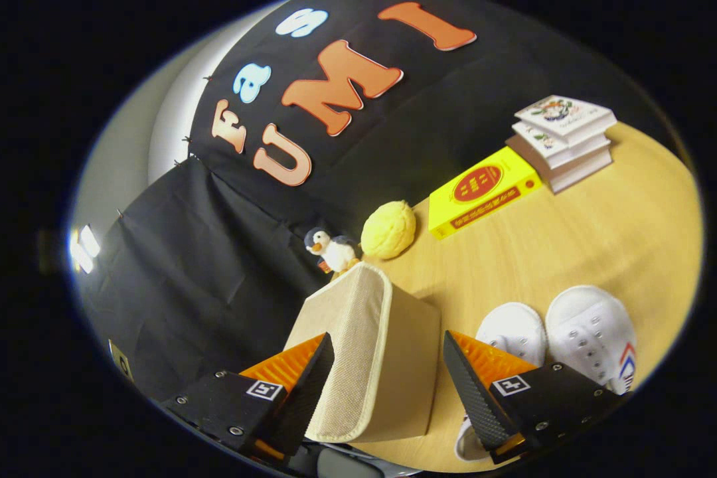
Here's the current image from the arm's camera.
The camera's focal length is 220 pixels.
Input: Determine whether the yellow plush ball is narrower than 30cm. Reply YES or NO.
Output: YES
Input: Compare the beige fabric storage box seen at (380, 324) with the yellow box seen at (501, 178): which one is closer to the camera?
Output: The beige fabric storage box
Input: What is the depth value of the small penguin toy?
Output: ~75.4cm
